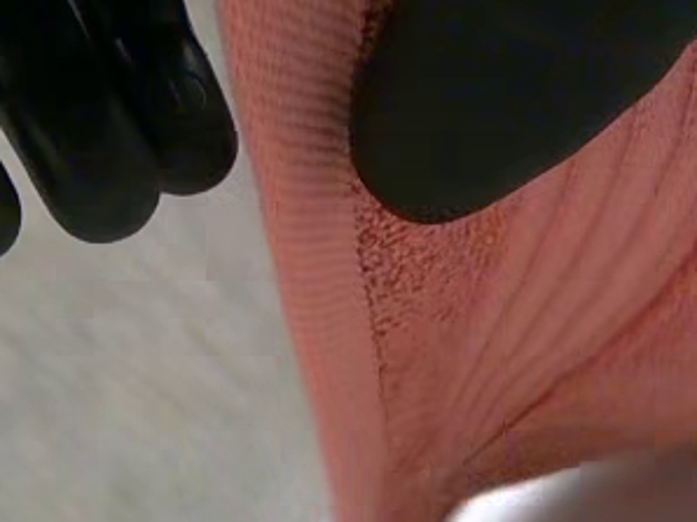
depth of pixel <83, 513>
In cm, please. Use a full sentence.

From the lens, pixel <83, 513> is about 55.7 cm away.

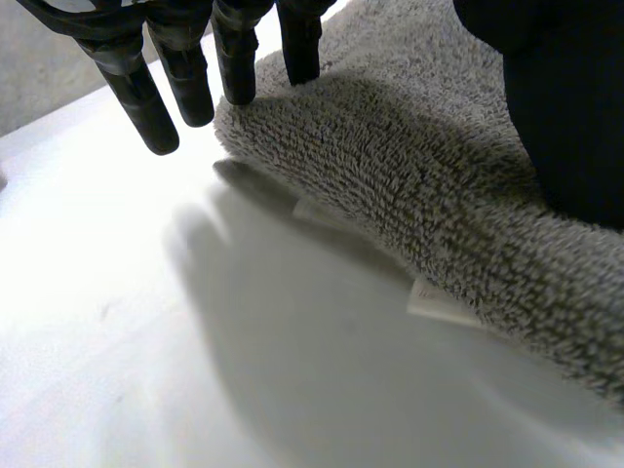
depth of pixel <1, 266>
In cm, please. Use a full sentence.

From the lens, pixel <1, 266> is about 33.6 cm away.

